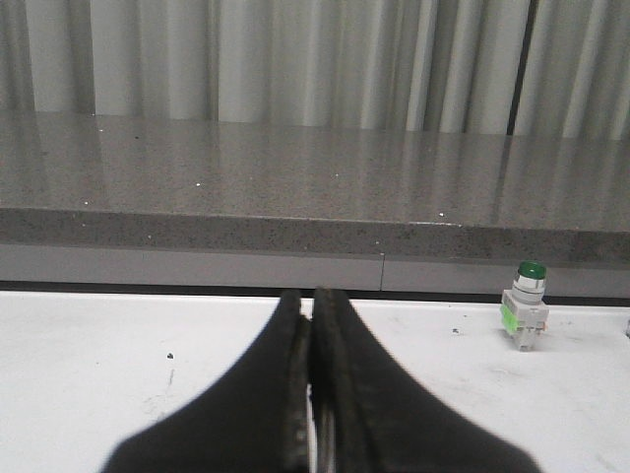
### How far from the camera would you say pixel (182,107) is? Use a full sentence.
The distance between the lens and pixel (182,107) is 43.4 inches.

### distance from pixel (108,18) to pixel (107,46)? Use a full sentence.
Between pixel (108,18) and pixel (107,46), the distance is 2.3 inches.

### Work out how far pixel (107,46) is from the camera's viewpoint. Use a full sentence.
The range from the camera to pixel (107,46) is 41.5 inches.

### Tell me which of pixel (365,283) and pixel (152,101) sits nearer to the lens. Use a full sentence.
The nearer to the camera, of pixel (365,283) and pixel (152,101), is pixel (365,283).

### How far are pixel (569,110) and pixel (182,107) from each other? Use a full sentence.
As the crow flies, pixel (569,110) to pixel (182,107) is 34.9 inches.

